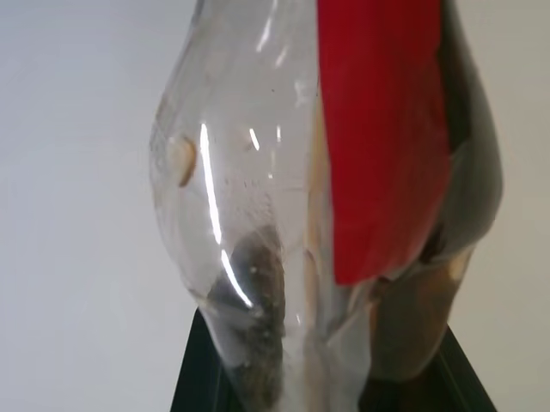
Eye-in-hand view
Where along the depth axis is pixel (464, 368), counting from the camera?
about 0.064 m
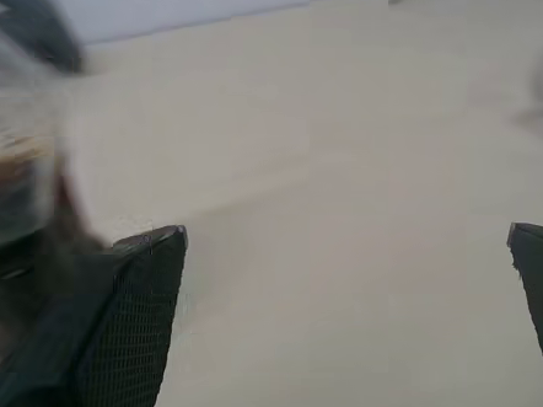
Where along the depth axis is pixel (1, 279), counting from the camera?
about 0.146 m
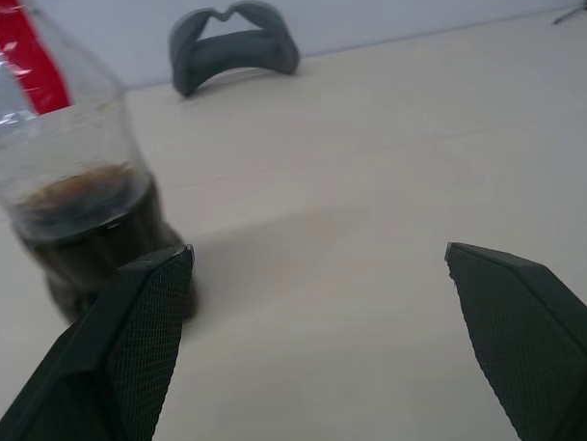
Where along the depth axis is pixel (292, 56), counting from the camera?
about 0.478 m
